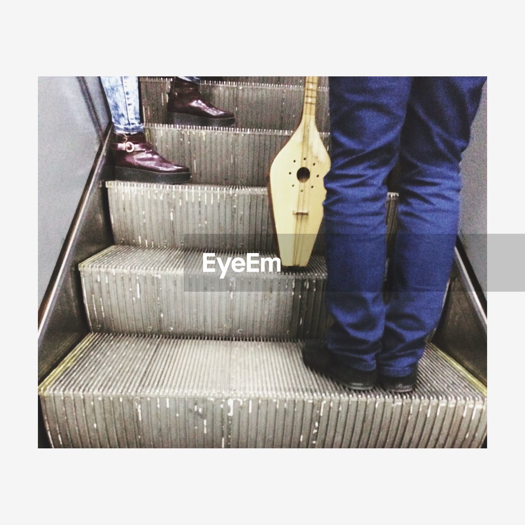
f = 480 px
Am I right that the wooden string instrument is wider than 9 centimeters? (yes/no) Yes.
Am I right that the burgundy leather boot at (x=144, y=162) is wider than 20 centimeters? (yes/no) No.
What is the true length of the burgundy leather boot at (x=144, y=162), not its size in pixels? Measure in cm. 25.2 centimeters.
Check which of the black shoe at (x=336, y=367) and the burgundy leather boot at (x=144, y=162) is farther from the camera. The burgundy leather boot.
